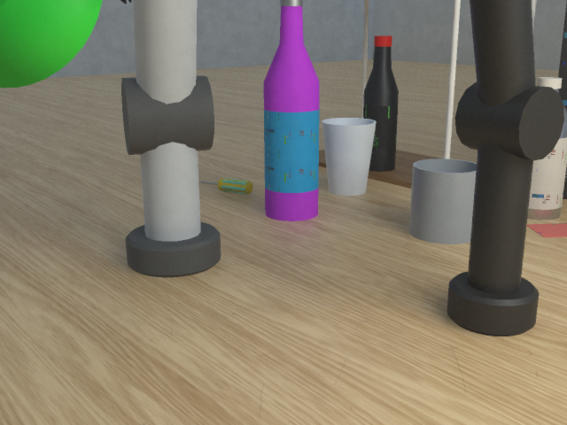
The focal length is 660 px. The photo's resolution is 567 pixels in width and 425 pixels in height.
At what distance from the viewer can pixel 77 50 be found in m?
0.318

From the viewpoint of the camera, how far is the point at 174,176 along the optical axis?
2.306ft

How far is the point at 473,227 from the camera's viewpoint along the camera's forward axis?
23.10 inches

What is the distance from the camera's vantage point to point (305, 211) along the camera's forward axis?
2.995 ft

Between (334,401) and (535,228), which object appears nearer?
(334,401)

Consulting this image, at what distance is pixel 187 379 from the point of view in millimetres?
512

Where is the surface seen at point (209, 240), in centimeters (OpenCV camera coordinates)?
(-8.2, 3.1, 72.9)

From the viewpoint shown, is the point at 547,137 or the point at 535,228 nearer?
the point at 547,137

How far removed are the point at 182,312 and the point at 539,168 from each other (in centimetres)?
54.0

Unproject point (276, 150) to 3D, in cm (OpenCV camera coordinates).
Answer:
(-0.9, -8.4, 89.0)

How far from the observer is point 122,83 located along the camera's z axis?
696mm

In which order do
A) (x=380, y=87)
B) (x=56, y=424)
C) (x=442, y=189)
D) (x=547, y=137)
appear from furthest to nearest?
(x=380, y=87)
(x=442, y=189)
(x=547, y=137)
(x=56, y=424)

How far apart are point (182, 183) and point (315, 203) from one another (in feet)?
0.875

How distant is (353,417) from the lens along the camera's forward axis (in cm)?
46.2

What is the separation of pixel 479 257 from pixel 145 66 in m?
0.369

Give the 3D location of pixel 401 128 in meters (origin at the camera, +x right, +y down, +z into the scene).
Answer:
(0.300, -0.212, 1.674)

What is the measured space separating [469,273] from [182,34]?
0.355 metres

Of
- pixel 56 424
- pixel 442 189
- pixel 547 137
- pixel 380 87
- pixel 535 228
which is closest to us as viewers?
pixel 56 424

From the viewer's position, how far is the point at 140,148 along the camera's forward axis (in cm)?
68.9

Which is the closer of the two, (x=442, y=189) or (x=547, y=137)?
(x=547, y=137)

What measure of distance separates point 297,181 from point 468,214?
0.230m

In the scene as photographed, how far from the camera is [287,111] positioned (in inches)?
34.24

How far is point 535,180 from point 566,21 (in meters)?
0.247
